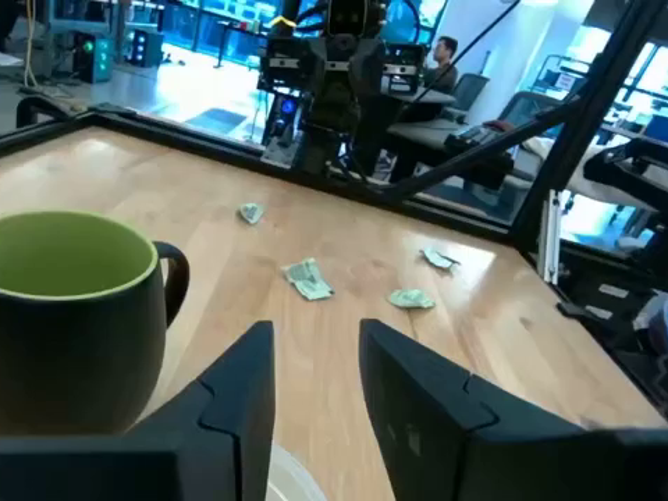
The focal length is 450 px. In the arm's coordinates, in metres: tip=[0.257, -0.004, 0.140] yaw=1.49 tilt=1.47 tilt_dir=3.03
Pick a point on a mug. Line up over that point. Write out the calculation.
Mug: pixel (60, 305)
Where the gripper would land: below the image
Offset right in the image ≈ -0.080 m
Offset up in the image ≈ 0.054 m
Image right, in the arm's axes = (cos(yaw), sin(yaw)) = (cos(1.49), sin(1.49)) = (0.081, 0.997)
Image up, in the arm's axes = (-sin(yaw), cos(yaw)) = (-0.997, 0.081)
Move = offset right × image right + offset up × image up = -0.080 × (0.081, 0.997) + 0.054 × (-0.997, 0.081) = (-0.060, -0.075) m
New position = tip + move = (0.257, -0.004) + (-0.060, -0.075) = (0.197, -0.079) m
Distance to move = √((-0.060)² + (-0.075)²) = 0.096 m
Lined up already (within 0.02 m)? 0.096 ≥ 0.02, so no
